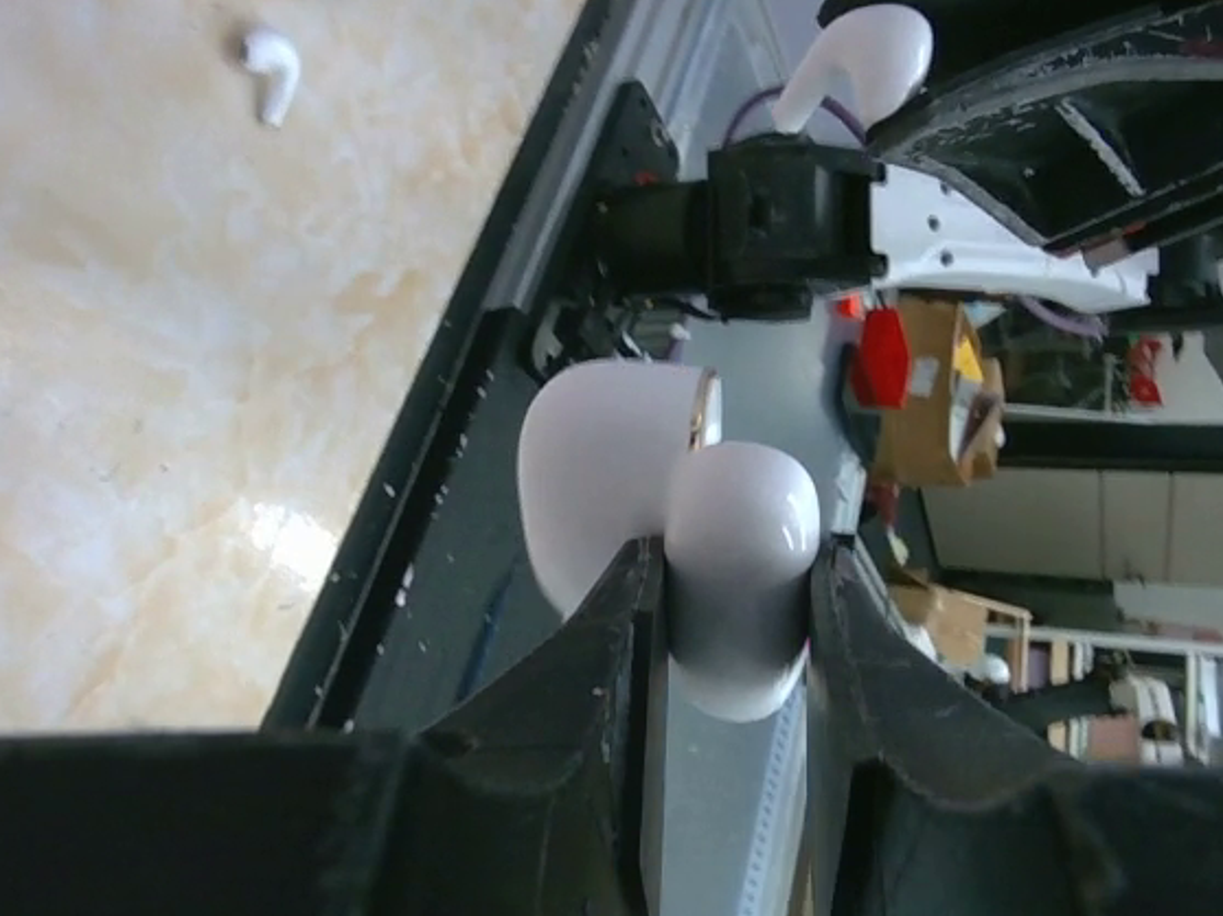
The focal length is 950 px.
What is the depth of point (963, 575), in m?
5.075
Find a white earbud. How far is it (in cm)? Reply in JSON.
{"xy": [871, 49], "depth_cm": 14.5}
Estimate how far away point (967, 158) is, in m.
0.182
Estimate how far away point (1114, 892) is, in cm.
3.6
